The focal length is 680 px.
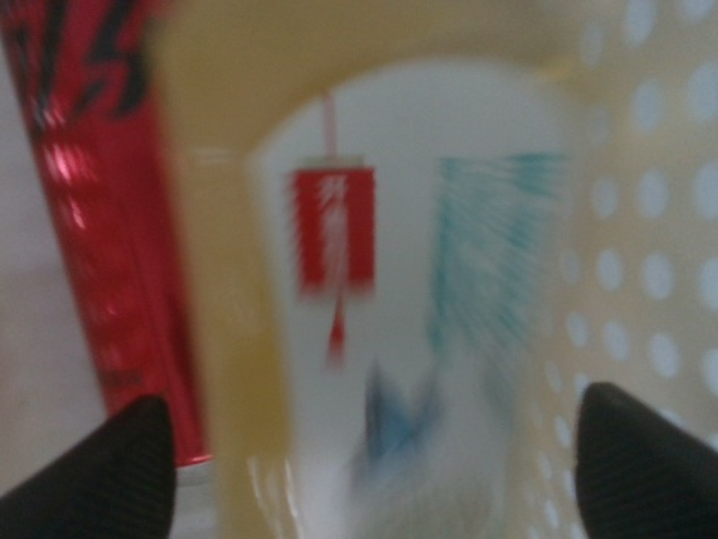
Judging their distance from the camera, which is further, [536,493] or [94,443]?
[536,493]

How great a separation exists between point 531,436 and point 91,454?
18.5 centimetres

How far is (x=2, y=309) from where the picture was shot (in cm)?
21.9

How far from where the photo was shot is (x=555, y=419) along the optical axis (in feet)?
0.812

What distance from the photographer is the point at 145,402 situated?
0.114m

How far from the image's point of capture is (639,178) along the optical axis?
0.247 meters

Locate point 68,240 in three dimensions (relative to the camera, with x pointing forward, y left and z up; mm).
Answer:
(221, 95, 10)

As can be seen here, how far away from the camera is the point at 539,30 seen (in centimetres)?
24.0

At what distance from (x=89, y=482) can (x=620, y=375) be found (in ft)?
0.681

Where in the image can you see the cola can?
(112, 210)

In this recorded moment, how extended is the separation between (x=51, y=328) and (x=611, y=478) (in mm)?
183

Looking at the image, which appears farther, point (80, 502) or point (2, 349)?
point (2, 349)

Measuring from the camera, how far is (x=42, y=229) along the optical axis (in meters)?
0.220

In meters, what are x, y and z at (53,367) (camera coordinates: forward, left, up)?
(0.224, 0.101, -0.032)

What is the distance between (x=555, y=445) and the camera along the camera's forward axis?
0.248 meters

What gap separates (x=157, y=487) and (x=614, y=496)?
73 millimetres

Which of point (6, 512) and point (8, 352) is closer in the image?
point (6, 512)

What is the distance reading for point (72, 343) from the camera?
0.738 ft

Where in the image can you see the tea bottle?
(382,270)
